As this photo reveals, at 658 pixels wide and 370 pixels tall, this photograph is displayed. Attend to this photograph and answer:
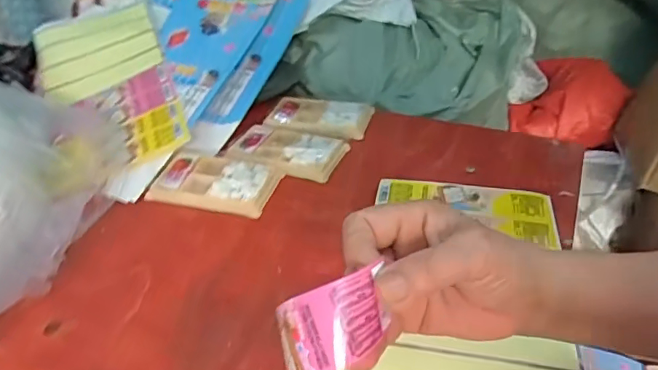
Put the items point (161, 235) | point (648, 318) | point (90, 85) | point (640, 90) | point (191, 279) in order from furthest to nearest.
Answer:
point (640, 90), point (90, 85), point (161, 235), point (191, 279), point (648, 318)

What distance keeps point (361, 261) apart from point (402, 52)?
58.0 centimetres

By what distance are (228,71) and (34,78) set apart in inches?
10.86

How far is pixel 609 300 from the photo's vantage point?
279 mm

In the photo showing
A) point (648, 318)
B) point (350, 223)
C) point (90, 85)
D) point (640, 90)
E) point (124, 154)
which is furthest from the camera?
point (640, 90)

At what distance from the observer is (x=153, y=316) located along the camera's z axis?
42.2 centimetres

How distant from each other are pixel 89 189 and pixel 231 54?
0.905ft

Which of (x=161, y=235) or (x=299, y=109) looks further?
(x=299, y=109)

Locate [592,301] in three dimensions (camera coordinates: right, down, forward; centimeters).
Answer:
(14.6, 6.5, 27.7)

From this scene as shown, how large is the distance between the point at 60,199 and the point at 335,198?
0.262 metres

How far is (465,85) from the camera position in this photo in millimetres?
747

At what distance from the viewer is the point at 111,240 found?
0.495 metres

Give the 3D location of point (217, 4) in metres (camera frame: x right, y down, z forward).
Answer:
(-0.156, -0.252, 0.700)

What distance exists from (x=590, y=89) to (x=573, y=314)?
33.08 inches

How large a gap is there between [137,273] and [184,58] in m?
0.330

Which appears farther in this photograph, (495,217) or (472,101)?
(472,101)

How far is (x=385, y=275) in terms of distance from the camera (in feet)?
0.772

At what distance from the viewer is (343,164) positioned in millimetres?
583

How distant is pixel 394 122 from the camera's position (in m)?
0.641

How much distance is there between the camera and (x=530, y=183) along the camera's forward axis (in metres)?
0.533

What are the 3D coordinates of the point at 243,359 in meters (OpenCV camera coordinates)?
(-0.065, 0.132, 0.379)

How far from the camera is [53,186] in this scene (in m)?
0.445

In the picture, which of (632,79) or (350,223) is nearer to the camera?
(350,223)
